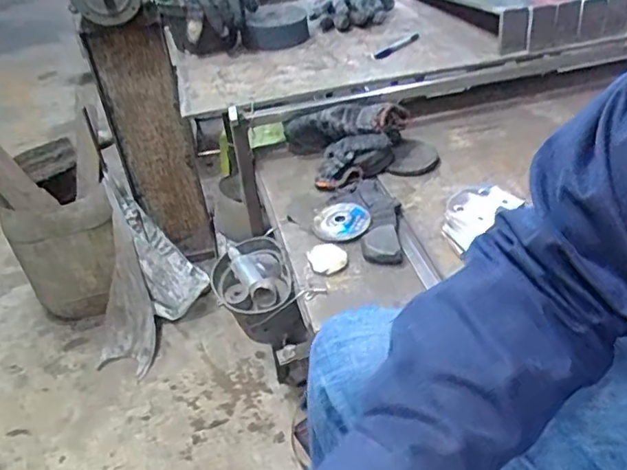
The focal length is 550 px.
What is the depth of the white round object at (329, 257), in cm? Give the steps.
Edges: (307, 259), (348, 259)
Real span ~ 5.5 cm
Apparent span = 348 - 307 = 41 px
Depth = focal length * real span / apparent span = 550 * 5.5 / 41 = 73.8 cm
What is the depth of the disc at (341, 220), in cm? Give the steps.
Edges: (312, 223), (370, 223)
Real span ~ 8.6 cm
Apparent span = 370 - 312 = 58 px
Depth = focal length * real span / apparent span = 550 * 8.6 / 58 = 81.6 cm
